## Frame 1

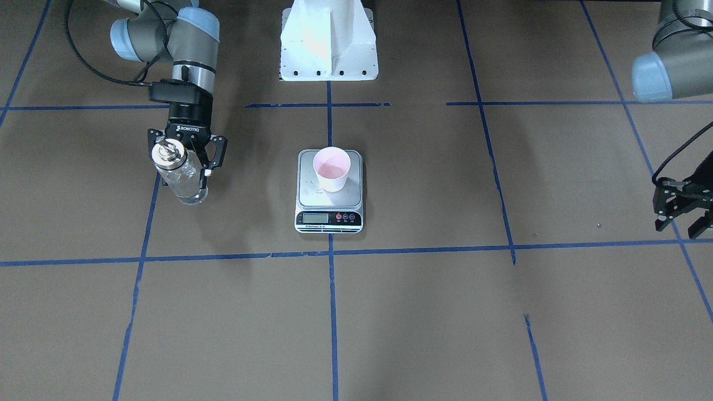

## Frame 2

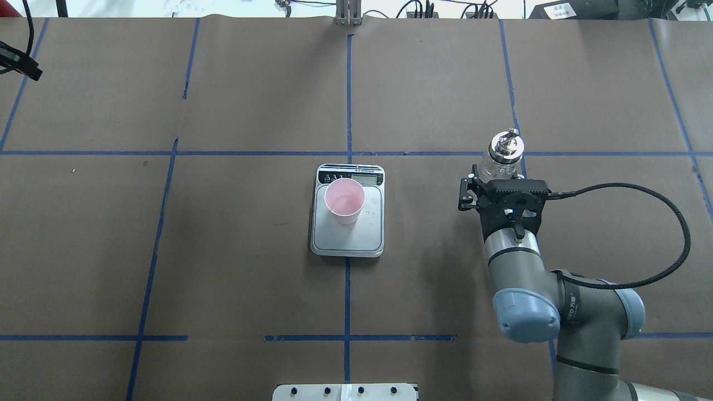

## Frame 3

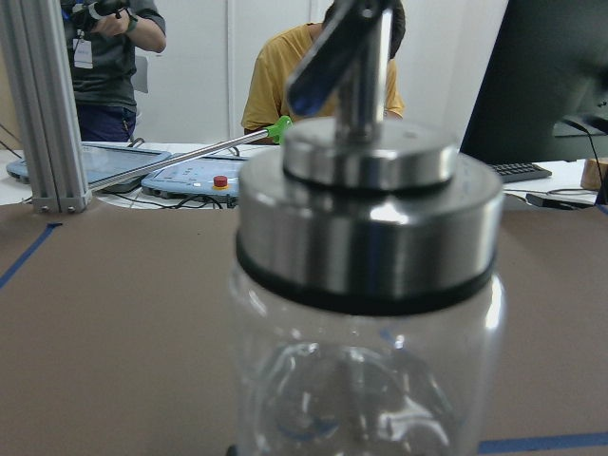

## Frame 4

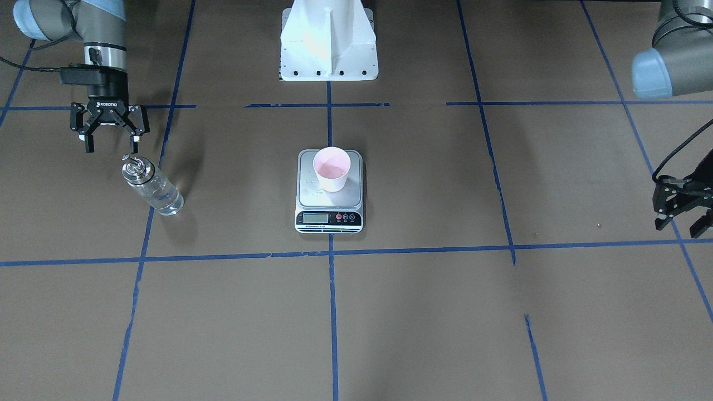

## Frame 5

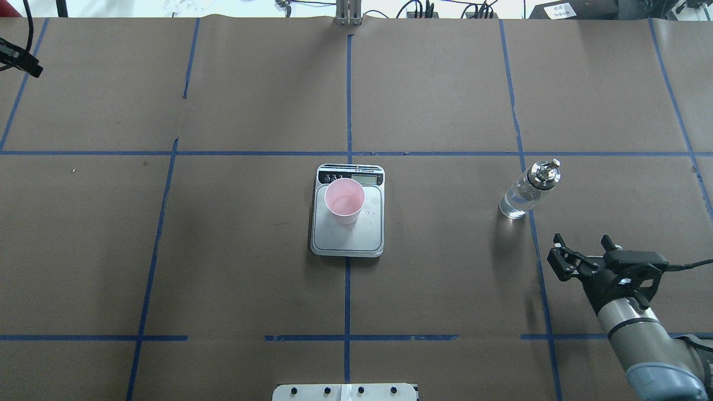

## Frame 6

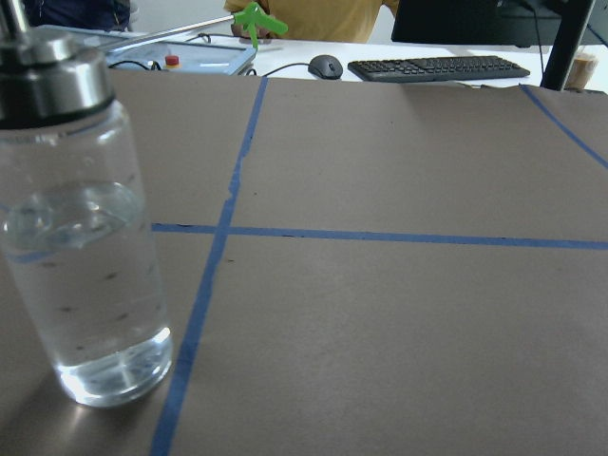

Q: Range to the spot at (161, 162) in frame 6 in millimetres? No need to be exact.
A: Depth: 437 mm.
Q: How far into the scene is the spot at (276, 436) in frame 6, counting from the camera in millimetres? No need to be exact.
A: Maybe 217 mm.
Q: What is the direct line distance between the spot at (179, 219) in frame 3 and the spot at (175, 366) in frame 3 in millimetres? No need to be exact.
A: It comes to 276 mm.
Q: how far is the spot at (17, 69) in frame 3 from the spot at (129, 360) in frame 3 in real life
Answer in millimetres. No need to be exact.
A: Around 372 mm.
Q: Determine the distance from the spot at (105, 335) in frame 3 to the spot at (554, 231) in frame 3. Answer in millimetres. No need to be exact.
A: Somewhere around 587 mm.
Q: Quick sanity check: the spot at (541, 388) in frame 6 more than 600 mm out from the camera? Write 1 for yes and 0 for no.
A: 0
